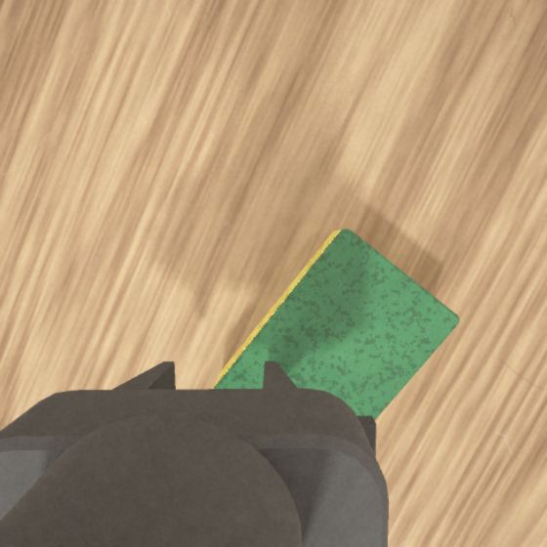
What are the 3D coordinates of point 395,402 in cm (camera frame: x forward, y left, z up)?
(20.9, -6.5, -6.9)

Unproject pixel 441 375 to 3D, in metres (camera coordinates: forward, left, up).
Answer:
(0.206, -0.089, -0.054)

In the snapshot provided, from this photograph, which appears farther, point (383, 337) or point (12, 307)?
point (12, 307)

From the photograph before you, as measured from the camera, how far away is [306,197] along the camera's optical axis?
0.661 ft

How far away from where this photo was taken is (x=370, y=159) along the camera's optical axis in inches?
7.81

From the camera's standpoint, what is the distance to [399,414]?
20.9cm

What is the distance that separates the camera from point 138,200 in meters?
0.205

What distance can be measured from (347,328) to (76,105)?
6.95 inches

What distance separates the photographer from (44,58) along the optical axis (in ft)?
0.659

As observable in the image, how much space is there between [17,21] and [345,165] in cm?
18.3

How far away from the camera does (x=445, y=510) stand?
21.3 cm

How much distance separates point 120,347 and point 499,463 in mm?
213

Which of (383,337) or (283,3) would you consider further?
(283,3)

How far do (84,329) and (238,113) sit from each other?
0.463 feet

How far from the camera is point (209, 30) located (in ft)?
0.644

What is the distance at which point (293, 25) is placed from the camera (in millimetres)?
194

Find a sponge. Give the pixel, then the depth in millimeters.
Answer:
(346, 328), 169 millimeters
